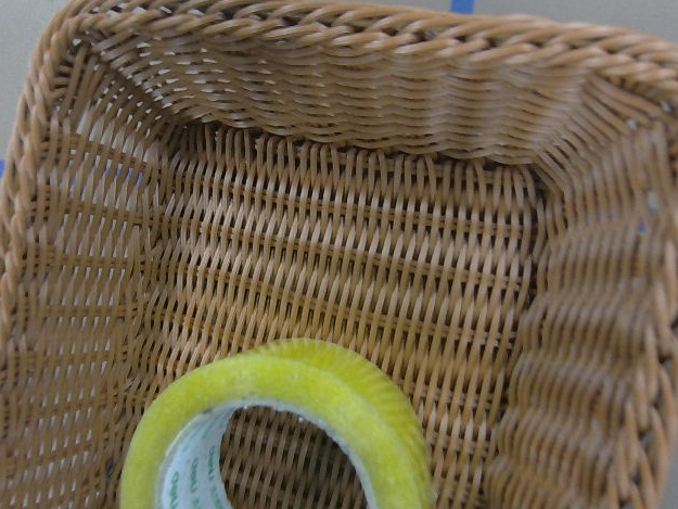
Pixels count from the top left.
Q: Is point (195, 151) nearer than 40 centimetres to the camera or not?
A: Yep
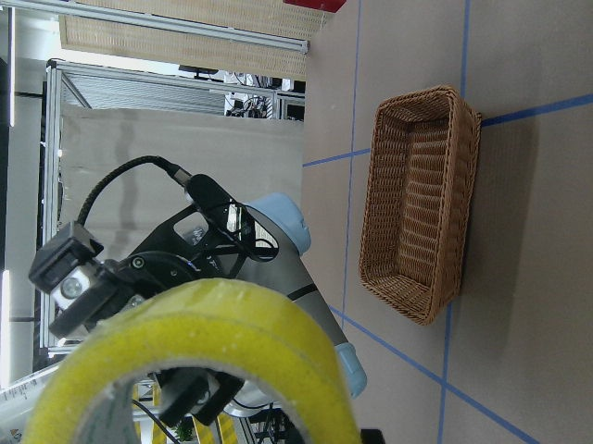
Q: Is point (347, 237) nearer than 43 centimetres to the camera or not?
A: Nope
